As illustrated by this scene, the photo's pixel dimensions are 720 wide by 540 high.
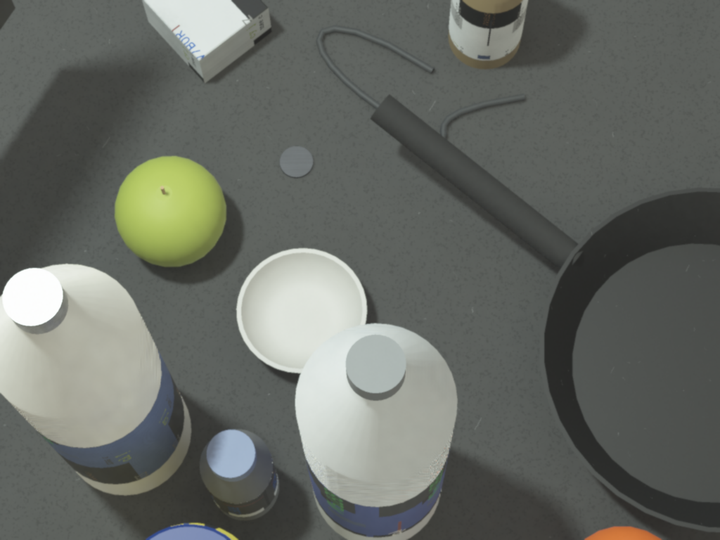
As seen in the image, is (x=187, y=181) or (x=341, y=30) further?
(x=341, y=30)

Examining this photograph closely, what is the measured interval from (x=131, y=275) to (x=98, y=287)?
0.893 ft

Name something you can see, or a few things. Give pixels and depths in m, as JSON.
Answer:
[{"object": "coin", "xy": [296, 162], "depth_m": 1.139}]

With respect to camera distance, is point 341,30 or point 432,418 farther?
point 341,30

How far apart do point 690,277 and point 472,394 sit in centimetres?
17.7

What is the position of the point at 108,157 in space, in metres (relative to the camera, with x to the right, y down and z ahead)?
(-0.185, -0.082, 1.144)

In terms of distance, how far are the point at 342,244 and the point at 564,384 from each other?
0.19 m

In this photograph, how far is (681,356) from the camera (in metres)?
1.09

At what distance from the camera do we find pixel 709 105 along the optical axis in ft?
3.78

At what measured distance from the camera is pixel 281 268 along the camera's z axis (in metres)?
1.10

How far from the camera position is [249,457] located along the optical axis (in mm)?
960

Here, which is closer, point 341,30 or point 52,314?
point 52,314

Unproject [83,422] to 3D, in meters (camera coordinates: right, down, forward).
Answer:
(-0.153, 0.084, 0.860)

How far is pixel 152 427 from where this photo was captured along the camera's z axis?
37.36 inches

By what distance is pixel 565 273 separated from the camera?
106.7cm

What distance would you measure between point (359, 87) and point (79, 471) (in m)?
0.35

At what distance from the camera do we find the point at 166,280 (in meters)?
1.11

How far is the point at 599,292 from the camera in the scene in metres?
1.10
